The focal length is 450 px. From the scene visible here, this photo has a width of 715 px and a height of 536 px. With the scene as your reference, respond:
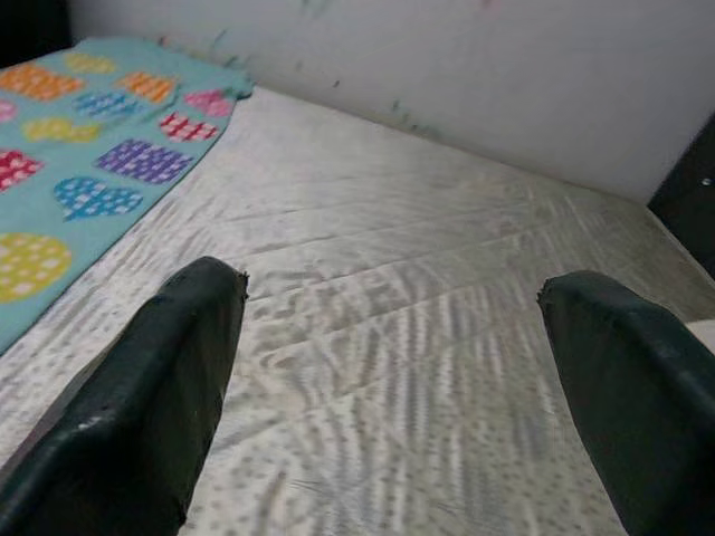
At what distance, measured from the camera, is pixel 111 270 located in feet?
1.944

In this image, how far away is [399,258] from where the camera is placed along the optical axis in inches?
31.20

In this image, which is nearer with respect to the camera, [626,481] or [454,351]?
[626,481]

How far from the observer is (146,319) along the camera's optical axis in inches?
2.69

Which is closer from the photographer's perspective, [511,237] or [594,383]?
[594,383]

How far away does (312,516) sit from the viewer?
41.7cm

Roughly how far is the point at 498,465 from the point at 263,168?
26.91 inches

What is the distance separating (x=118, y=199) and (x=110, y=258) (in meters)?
0.146

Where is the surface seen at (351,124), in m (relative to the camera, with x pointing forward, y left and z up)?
(1.253, 0.021, 0.385)

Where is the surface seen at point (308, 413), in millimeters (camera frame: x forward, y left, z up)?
(501, 55, -165)

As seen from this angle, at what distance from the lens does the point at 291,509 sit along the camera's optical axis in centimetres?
41.7

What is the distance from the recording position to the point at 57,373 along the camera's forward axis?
1.517 feet

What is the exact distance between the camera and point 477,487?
485mm

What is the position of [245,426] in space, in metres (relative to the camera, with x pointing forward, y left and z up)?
(0.470, 0.118, -0.168)

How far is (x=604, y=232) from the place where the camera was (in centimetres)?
112.9

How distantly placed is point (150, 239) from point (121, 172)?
0.192 meters

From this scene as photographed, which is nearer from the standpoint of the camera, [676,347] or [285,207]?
[676,347]

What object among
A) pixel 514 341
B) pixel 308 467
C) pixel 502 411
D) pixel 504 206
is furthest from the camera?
pixel 504 206

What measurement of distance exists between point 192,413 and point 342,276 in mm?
637

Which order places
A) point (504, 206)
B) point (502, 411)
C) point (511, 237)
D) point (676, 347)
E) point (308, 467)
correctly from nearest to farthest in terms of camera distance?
point (676, 347) < point (308, 467) < point (502, 411) < point (511, 237) < point (504, 206)

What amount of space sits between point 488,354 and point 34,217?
670mm

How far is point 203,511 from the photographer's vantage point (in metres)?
0.397

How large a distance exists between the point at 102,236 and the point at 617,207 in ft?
4.201
